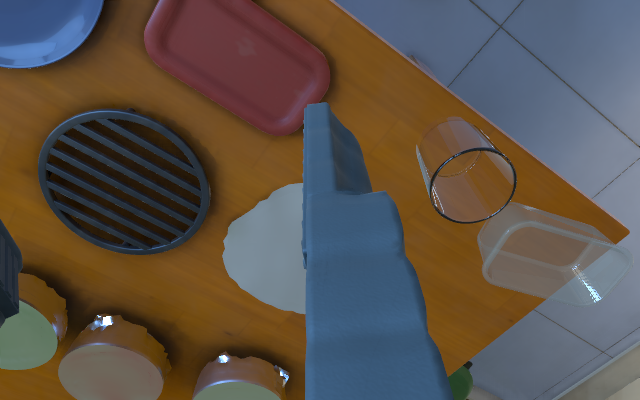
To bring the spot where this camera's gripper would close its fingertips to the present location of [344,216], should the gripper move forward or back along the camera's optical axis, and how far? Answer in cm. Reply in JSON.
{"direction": "back", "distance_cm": 8.1}

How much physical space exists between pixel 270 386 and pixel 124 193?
0.31m

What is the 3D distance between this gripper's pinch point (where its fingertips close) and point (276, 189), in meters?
0.35

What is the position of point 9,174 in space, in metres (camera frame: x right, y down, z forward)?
(-0.340, -0.028, 0.524)

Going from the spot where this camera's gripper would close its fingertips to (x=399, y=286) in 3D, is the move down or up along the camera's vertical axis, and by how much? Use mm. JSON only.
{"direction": "down", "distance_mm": 37}

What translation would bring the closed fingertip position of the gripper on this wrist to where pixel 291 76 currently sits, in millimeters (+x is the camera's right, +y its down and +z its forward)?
(-23, -98, 269)

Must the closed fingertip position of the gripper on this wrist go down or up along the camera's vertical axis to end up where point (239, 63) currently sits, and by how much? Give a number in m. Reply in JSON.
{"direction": "up", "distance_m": 0.108}

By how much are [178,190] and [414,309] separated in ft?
1.60

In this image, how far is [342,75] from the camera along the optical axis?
475 millimetres

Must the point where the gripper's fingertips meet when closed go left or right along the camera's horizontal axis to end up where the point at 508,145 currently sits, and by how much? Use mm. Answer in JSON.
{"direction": "right", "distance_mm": 209}

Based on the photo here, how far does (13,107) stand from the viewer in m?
0.48

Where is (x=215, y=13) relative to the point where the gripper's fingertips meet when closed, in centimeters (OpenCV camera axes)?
(-9.0, -14.6, 23.7)

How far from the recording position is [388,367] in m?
0.07

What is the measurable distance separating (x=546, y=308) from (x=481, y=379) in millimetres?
412

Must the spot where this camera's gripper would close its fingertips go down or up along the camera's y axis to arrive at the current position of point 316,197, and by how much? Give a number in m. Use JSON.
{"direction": "down", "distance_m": 0.021}

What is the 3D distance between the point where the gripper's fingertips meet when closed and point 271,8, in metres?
0.29

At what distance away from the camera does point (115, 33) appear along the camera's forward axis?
44.9 centimetres

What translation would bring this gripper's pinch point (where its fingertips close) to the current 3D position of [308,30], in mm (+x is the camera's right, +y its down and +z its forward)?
(-7, -139, 259)

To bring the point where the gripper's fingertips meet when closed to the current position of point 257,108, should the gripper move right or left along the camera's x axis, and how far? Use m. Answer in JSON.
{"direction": "left", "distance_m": 0.058}

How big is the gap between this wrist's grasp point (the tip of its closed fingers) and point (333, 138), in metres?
0.04
